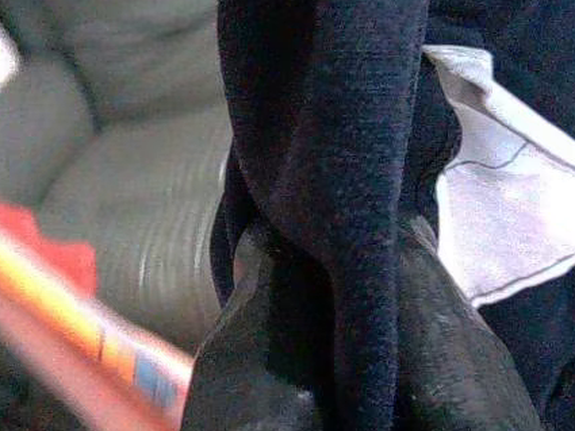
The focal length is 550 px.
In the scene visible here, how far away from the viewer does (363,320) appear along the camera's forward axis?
5.7 centimetres

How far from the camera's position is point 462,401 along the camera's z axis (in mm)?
53

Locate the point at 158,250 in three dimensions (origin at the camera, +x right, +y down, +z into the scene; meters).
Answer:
(-0.167, 0.046, 0.716)

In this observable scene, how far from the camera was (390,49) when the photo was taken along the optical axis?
0.057m

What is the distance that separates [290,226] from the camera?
2.61 inches

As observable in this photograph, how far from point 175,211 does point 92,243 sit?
0.125m

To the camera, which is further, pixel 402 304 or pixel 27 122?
pixel 27 122

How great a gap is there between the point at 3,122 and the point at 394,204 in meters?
1.026

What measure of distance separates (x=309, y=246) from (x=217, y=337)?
0.015 meters

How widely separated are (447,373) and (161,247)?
0.687 m

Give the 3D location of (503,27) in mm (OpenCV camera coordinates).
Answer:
(43, -37, 106)

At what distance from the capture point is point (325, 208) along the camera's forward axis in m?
0.059

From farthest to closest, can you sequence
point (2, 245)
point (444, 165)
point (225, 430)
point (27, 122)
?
point (27, 122), point (2, 245), point (444, 165), point (225, 430)

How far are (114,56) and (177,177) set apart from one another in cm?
29.8

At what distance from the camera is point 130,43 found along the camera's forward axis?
957 mm

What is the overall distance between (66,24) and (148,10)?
0.174 metres

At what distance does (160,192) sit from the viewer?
835mm

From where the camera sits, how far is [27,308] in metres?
0.370

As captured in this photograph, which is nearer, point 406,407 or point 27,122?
point 406,407

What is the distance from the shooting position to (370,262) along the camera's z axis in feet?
0.190

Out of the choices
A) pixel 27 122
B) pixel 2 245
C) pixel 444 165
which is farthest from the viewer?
pixel 27 122

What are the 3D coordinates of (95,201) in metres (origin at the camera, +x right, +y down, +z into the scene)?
(-0.306, -0.022, 0.877)

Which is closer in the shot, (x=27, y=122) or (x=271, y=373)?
(x=271, y=373)
